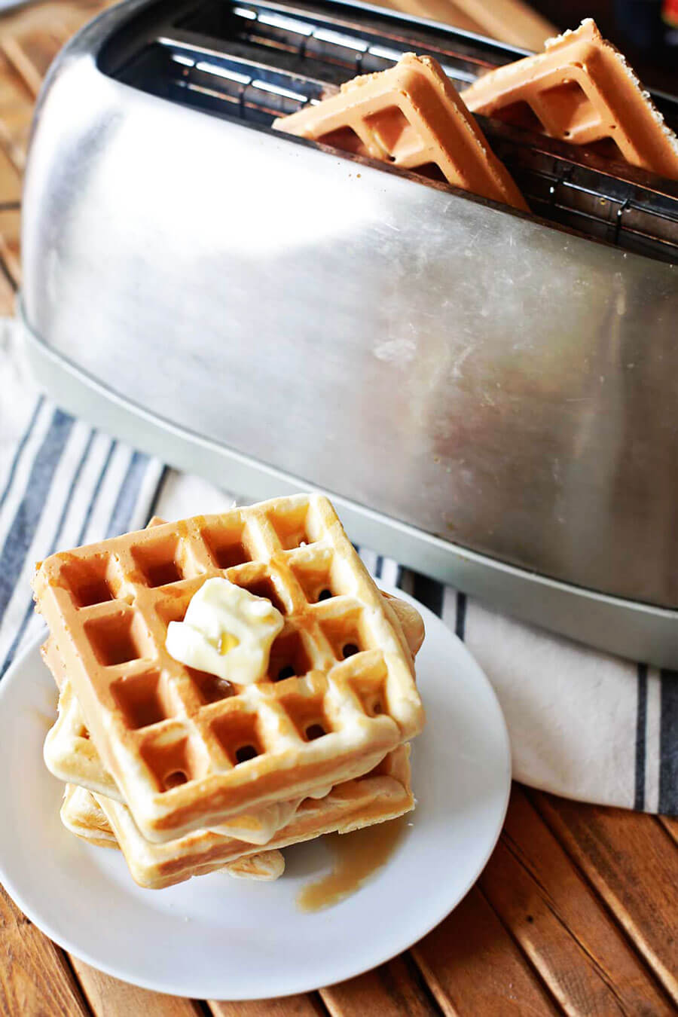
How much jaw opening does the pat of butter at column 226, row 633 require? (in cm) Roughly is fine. Probably around 4 centimeters.
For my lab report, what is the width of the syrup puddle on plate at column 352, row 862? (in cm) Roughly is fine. I'd put it at 2 centimeters.
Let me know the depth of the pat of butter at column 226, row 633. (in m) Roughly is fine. Depth: 0.51 meters.
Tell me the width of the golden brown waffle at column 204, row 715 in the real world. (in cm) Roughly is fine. 11 centimeters or so.
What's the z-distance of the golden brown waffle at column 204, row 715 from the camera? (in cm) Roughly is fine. About 51 centimeters.
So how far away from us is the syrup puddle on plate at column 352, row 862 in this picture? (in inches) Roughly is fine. That's 23 inches.
